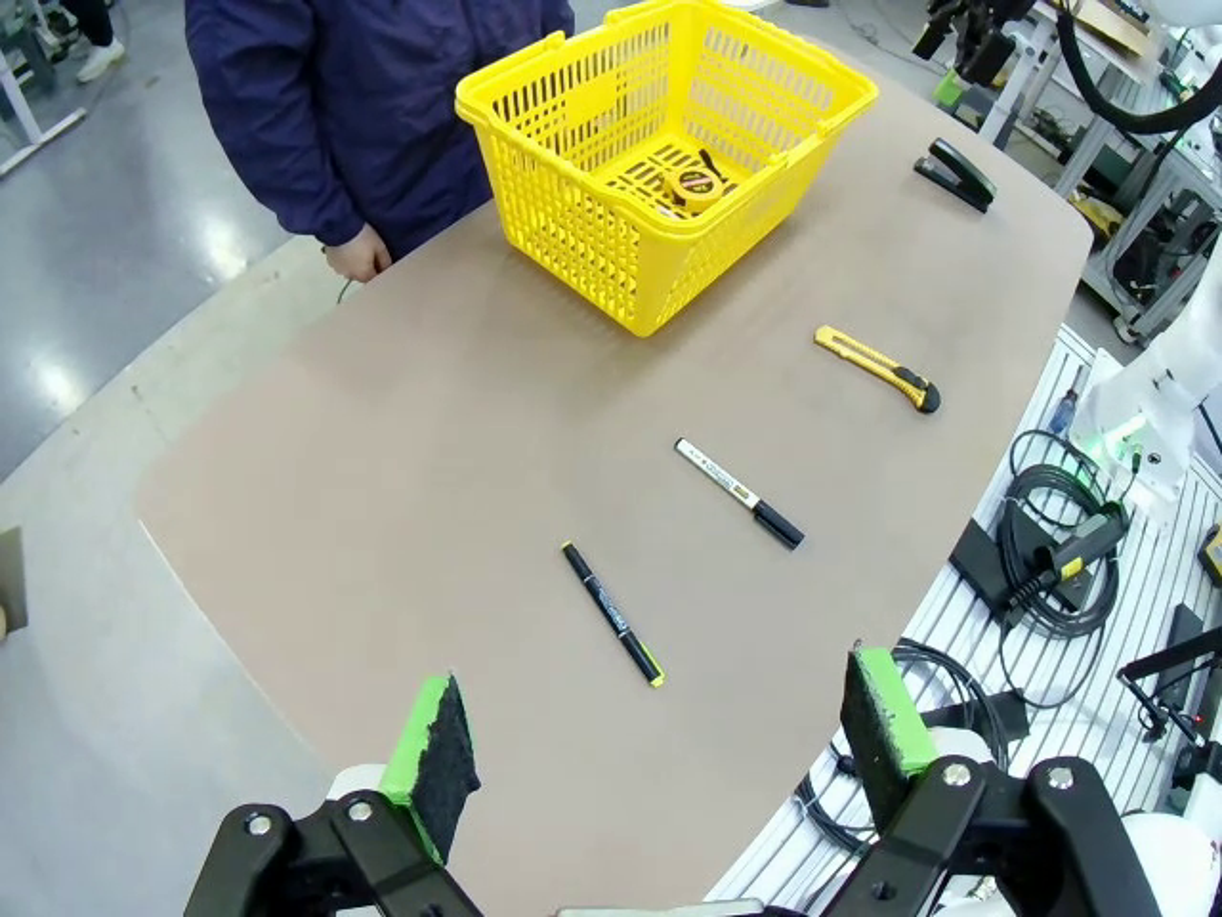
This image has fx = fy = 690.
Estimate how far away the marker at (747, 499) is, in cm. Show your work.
True size ≈ 13.7 cm
Edge pixels: (678, 439), (798, 543)
Apparent size = √((798 - 678)² + (543 - 439)²) = 159 px
Distance from the camera = focal length × true size / apparent size = 690 × 13.7 / 159 = 59.5 cm
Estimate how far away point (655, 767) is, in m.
0.483
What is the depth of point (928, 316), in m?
0.711
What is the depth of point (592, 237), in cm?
55.0
